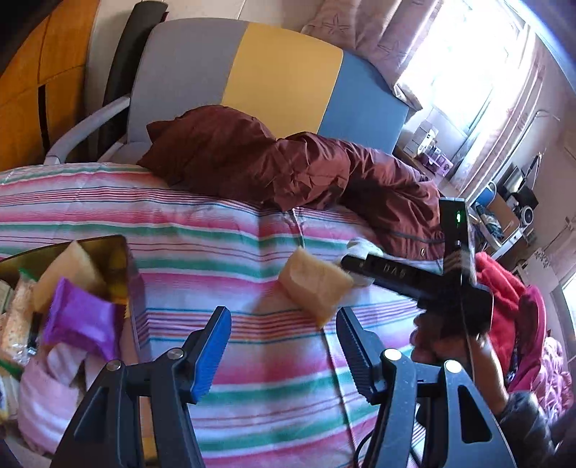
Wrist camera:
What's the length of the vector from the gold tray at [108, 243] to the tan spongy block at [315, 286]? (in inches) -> 7.6 in
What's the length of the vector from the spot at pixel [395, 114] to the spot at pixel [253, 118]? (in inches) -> 31.2 in
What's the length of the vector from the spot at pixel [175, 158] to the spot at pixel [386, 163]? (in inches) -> 13.7 in
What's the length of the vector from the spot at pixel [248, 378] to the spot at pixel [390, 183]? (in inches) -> 14.8 in
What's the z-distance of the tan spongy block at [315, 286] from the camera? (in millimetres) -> 190 mm
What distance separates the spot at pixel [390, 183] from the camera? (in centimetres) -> 35.7 cm
